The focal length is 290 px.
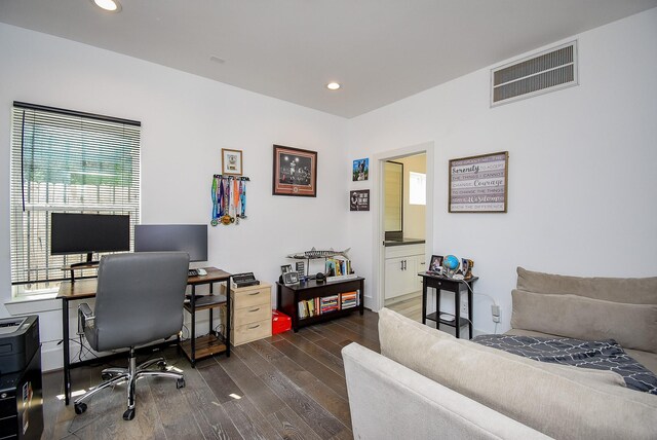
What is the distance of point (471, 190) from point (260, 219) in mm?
2386

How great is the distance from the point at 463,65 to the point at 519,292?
214 centimetres

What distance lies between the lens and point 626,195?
6.99 ft

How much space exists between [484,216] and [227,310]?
8.70ft

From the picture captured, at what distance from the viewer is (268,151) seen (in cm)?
361

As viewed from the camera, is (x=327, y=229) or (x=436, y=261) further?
(x=327, y=229)

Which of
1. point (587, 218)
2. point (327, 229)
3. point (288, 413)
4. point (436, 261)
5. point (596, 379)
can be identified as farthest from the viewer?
point (327, 229)

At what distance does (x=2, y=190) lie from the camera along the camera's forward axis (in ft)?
7.40

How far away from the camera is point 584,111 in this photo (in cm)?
230

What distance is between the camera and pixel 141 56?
8.92 ft

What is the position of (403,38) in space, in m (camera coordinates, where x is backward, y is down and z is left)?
(-2.39, -1.49, -0.62)

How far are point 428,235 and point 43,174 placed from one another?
3.69m

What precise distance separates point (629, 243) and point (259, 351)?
3.15 metres

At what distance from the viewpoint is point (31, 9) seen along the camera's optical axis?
82.5 inches

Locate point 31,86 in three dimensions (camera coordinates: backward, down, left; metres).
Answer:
(-2.34, -1.07, 2.39)

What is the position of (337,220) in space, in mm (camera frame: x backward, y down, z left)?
(-4328, 8, -130)

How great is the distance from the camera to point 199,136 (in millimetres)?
3115

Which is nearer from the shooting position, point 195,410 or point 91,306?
point 195,410

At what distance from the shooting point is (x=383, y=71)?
116 inches

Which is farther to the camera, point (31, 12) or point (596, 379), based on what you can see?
point (31, 12)

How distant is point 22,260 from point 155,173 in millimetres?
1211

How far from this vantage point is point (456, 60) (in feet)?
8.93

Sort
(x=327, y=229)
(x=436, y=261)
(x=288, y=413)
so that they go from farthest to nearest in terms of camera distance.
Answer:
(x=327, y=229) → (x=436, y=261) → (x=288, y=413)
